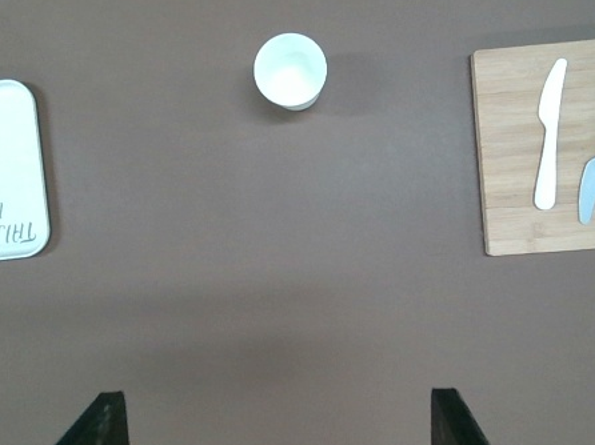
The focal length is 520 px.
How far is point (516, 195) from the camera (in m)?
0.593
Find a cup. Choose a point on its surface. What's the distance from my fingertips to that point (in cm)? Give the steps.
Where the fingertips would meet: at (278, 399), depth: about 16.4 cm
Cup: at (290, 65), depth: about 58.0 cm
Ahead = object depth - fingertip depth = 58.0 - 16.4 = 41.6 cm
Right of the fingertips: about -1.5 cm
Down from the fingertips: about -22.3 cm
Distance = sqrt(ahead^2 + right^2 + down^2) = sqrt(41.6^2 + (-1.5)^2 + (-22.3)^2) = 47.2 cm
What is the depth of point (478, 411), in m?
0.612
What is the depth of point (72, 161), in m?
0.637
